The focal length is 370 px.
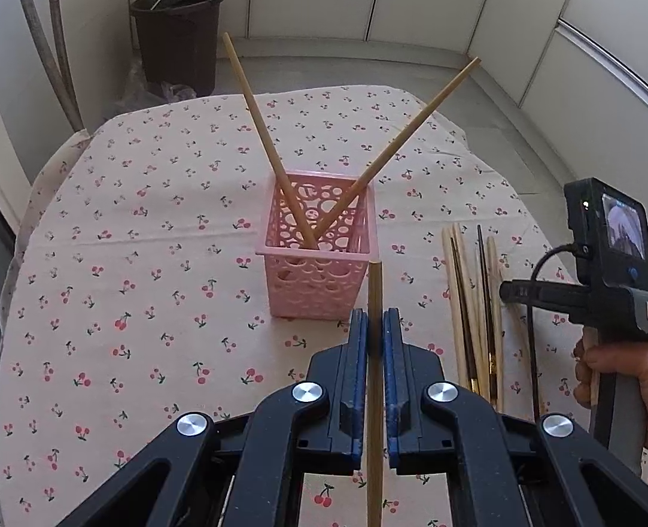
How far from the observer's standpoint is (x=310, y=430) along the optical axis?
70 millimetres

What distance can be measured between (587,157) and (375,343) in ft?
3.03

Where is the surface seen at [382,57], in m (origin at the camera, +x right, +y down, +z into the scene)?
(0.192, -0.733, 1.160)

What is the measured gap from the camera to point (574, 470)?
1.75 inches

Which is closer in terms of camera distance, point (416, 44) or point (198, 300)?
point (198, 300)

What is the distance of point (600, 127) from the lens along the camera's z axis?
65.5cm

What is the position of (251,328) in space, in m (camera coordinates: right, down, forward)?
(-0.062, 0.054, 0.302)

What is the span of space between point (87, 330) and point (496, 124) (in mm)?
1174

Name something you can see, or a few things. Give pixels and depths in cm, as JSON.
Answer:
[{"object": "brown bin", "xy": [178, 35], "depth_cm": 72.8}, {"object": "bamboo chopstick", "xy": [374, 414], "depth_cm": 11.9}, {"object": "pink basket", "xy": [318, 276], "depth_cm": 24.9}, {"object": "cloth", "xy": [137, 318], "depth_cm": 29.2}]

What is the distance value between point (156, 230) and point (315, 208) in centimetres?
17.5

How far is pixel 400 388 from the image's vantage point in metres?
0.08

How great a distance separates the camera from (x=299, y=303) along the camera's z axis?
0.938ft

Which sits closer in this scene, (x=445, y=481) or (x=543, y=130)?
(x=445, y=481)

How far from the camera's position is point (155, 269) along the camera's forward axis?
323 millimetres

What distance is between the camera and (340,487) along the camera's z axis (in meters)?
0.23

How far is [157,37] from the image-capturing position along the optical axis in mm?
724

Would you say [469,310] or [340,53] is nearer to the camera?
[469,310]

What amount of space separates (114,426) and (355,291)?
0.732ft
